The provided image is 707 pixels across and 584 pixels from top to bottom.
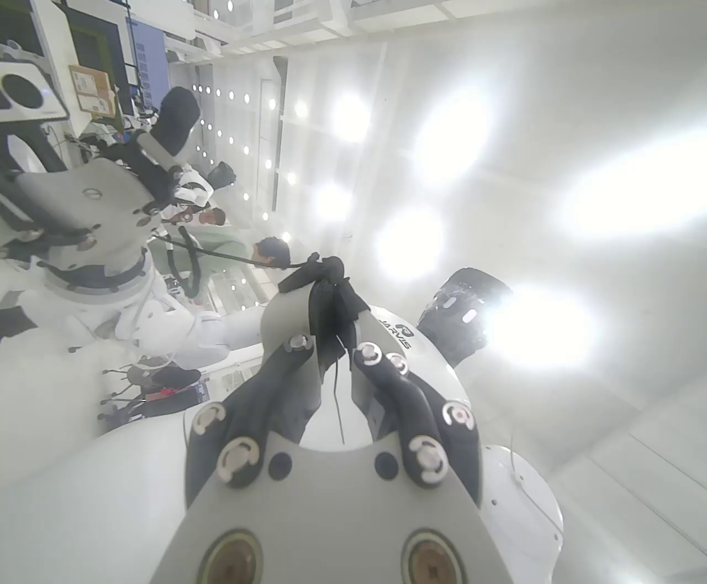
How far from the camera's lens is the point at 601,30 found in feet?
6.95

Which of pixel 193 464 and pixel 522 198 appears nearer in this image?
pixel 193 464

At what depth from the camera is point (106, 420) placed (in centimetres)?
244.9

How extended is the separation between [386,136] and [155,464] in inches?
178.43

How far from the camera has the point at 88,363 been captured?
246.5 cm

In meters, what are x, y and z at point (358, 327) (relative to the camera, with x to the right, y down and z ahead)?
(0.008, 0.016, 0.108)

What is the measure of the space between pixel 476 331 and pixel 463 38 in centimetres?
403.2

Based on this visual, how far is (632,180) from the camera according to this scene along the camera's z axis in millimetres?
2126

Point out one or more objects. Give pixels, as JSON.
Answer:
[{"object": "tie", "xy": [244, 255]}]

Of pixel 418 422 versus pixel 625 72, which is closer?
pixel 418 422

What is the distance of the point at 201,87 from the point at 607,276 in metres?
9.15

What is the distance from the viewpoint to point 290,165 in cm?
557.4

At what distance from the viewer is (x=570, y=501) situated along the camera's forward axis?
2.90 m

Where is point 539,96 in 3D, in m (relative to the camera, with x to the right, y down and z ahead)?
(2.011, -1.948, 2.486)

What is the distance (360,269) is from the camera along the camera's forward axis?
4.80 meters

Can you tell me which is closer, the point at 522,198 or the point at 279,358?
the point at 279,358

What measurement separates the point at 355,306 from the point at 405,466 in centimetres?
6.9

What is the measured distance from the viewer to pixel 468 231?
10.550 ft
